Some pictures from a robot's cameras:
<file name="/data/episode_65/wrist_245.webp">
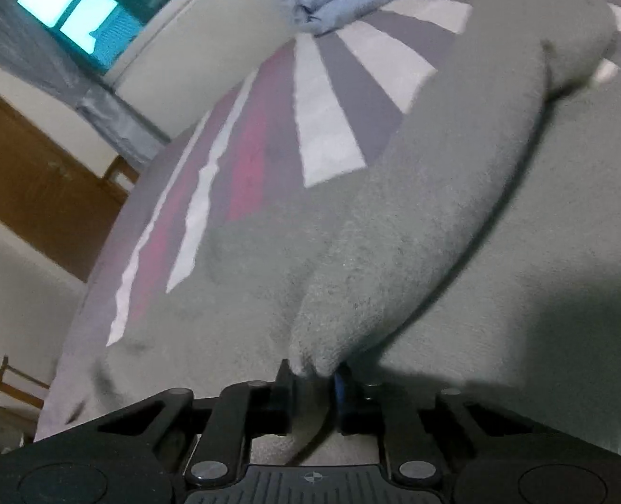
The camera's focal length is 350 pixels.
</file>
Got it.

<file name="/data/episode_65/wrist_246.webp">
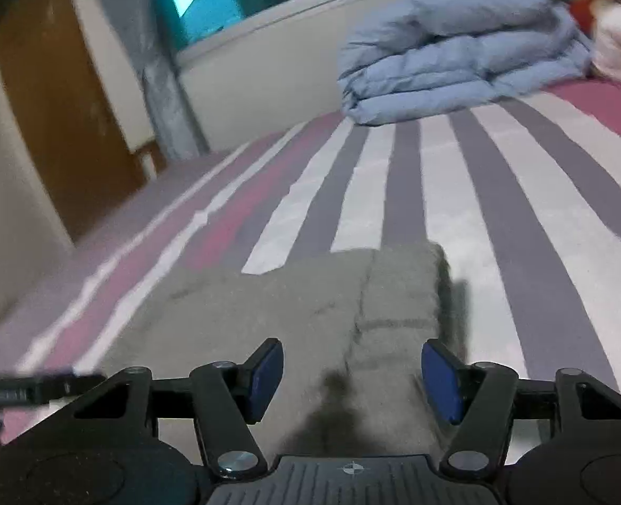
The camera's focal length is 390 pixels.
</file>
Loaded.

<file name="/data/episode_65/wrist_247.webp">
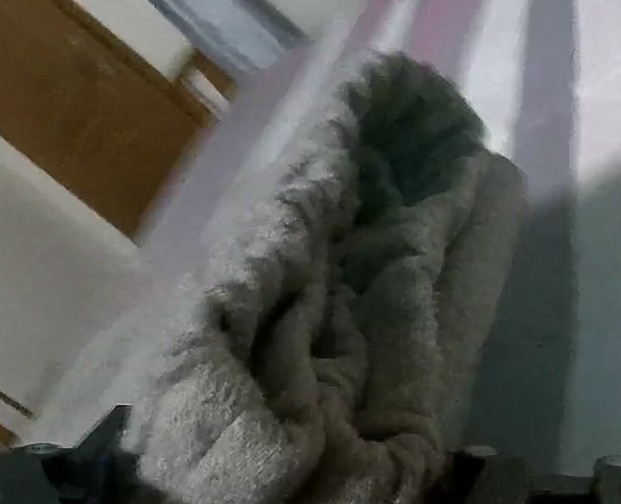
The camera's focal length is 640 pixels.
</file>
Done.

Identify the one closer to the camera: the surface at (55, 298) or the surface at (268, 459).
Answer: the surface at (268, 459)
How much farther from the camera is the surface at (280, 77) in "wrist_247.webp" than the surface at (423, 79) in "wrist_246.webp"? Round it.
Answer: 0.4 m
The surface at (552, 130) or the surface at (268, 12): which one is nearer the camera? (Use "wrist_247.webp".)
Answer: the surface at (552, 130)
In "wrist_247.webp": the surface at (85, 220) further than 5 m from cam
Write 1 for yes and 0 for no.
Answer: 0
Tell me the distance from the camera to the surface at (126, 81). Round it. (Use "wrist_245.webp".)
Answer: roughly 1.4 m
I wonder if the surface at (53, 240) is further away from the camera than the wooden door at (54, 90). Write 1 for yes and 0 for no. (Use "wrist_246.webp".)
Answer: 1
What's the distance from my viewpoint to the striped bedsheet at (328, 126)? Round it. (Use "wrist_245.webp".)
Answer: roughly 0.3 m
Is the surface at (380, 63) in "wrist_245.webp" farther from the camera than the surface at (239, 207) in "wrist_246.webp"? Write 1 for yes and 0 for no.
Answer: 0
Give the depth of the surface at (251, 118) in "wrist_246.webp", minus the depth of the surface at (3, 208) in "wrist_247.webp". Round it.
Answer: -0.6 m
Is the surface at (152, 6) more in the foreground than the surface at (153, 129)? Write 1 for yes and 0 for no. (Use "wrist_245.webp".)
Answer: 1
